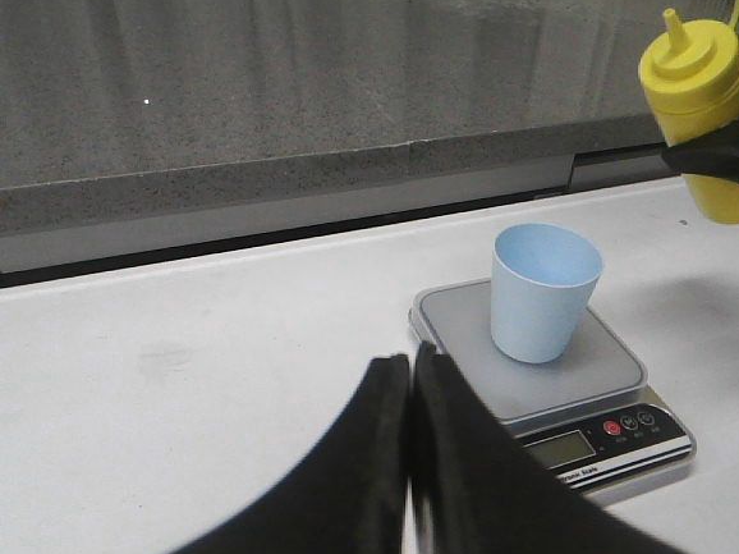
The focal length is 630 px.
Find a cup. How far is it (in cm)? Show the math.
Pixel: (546, 268)
Edges: (507, 353), (560, 227)
Size in the image = √((560 − 507)² + (353 − 227)²) = 137 px
True size ≈ 9.9 cm
Depth = focal length × true size / size in the image = 630 × 9.9 / 137 = 45.5 cm
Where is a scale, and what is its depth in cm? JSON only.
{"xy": [586, 413], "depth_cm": 44.4}
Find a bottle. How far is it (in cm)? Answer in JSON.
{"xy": [694, 74], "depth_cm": 38.9}
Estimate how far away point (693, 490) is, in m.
0.420
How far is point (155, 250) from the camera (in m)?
0.590
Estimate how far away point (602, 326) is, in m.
0.500
